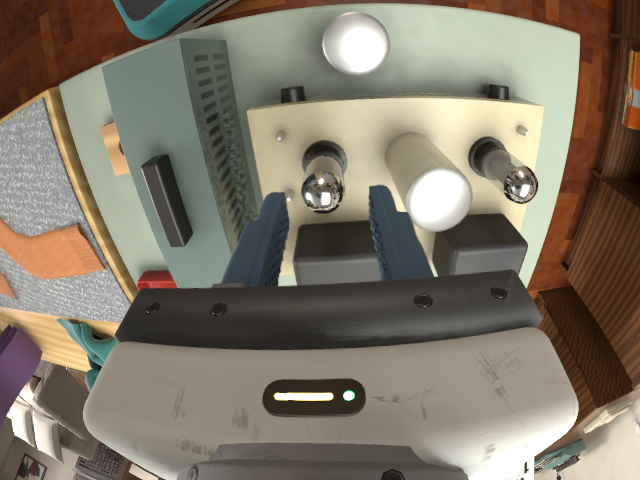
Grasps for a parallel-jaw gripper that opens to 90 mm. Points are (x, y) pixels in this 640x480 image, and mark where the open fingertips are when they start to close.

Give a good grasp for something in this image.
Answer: [[289, 177], [359, 181]]

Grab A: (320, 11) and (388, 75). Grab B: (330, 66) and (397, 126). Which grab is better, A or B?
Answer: A

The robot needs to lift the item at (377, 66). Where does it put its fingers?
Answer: [[333, 6], [370, 84]]

